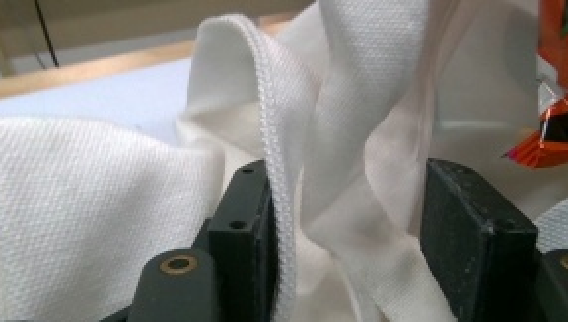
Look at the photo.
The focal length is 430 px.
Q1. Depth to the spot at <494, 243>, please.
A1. Approx. 7.1 cm

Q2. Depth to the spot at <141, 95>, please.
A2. Approx. 31.4 cm

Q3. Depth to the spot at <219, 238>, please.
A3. Approx. 7.3 cm

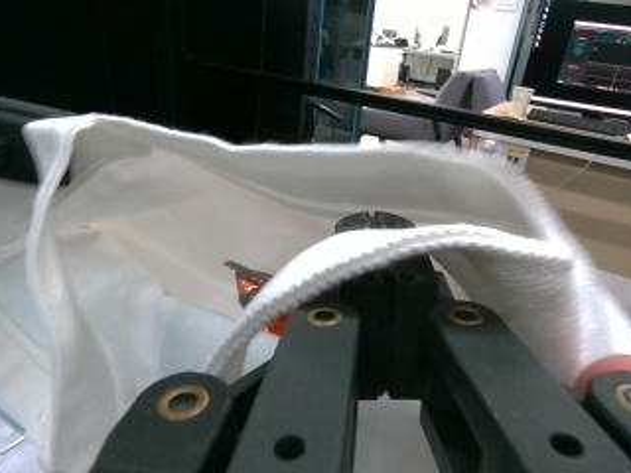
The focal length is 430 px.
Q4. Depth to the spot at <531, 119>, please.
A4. Approx. 151.2 cm

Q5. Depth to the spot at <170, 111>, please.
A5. Approx. 155.2 cm

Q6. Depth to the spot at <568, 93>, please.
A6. Approx. 152.9 cm

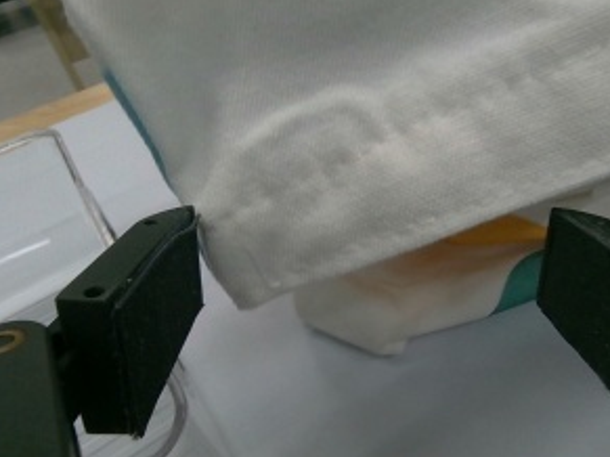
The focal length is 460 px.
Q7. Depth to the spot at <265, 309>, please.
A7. Approx. 20.7 cm

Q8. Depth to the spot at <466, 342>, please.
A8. Approx. 17.8 cm

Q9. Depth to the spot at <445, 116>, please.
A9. Approx. 9.6 cm

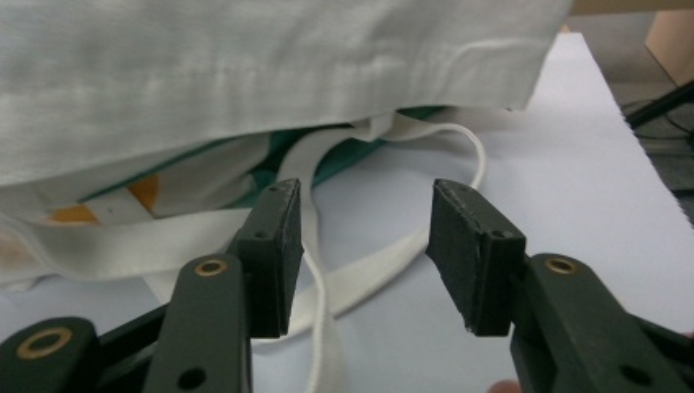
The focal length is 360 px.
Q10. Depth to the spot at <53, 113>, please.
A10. Approx. 13.8 cm

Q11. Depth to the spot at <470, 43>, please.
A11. Approx. 20.9 cm

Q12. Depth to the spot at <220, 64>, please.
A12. Approx. 15.8 cm

